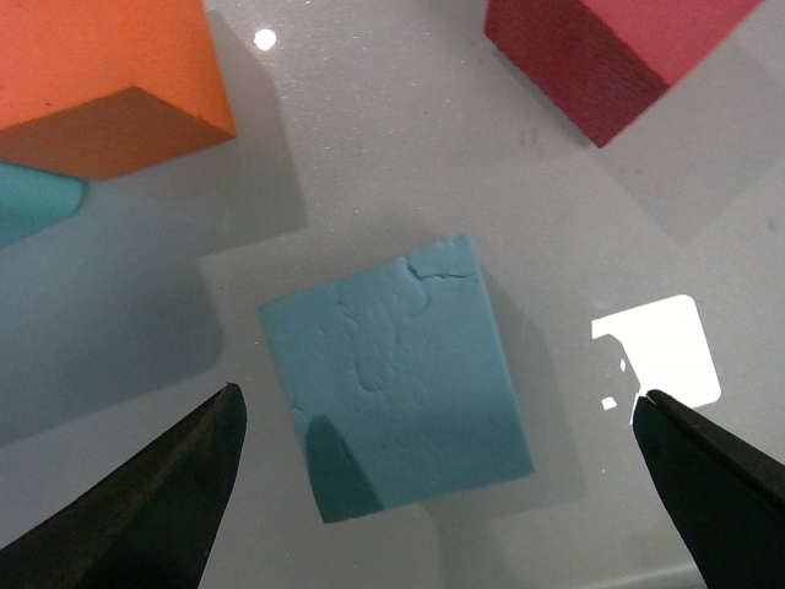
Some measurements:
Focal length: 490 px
Input: check: width of the light-blue block at 394,367 < 2.5 cm? Answer in JSON.
Output: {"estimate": false}
Input: camera to the dark red block at 613,48 distance pls
In centimetres, please. Answer in JSON.
Output: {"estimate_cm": 12}
